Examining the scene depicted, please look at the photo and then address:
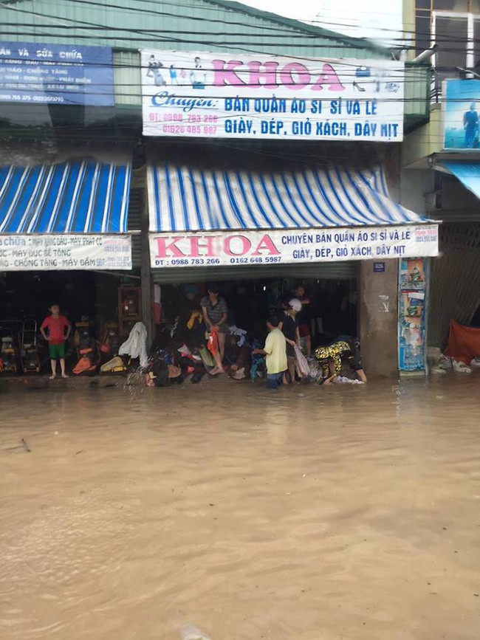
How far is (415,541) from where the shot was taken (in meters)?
4.00

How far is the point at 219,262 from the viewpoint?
27.1 feet

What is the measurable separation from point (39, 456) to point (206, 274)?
573 cm

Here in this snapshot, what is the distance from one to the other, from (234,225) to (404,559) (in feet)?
18.6

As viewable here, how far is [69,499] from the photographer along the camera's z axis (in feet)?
16.0

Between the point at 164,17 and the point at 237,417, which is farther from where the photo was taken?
the point at 164,17

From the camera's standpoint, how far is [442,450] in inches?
235

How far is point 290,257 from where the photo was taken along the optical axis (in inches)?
331

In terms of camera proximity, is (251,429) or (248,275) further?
(248,275)

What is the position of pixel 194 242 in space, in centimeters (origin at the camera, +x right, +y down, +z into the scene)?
(-67, -114, 814)

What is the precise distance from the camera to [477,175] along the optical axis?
962cm

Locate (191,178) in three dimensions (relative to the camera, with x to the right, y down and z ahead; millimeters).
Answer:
(-839, -2461, 9617)

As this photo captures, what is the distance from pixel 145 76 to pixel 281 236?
3.57 meters

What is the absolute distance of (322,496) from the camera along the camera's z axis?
15.8 ft

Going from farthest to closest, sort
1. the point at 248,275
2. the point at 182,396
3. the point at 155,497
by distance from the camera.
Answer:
the point at 248,275 → the point at 182,396 → the point at 155,497

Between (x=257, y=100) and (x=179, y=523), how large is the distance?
291 inches

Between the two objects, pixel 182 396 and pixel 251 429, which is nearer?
pixel 251 429

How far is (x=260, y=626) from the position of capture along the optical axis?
3.11 meters

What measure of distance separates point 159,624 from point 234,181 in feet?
25.6

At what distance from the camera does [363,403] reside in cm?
841

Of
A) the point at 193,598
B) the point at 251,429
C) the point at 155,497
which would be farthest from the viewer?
the point at 251,429

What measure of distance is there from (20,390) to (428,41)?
958cm

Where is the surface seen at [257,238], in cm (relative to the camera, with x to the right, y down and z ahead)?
(26, -122, 828)
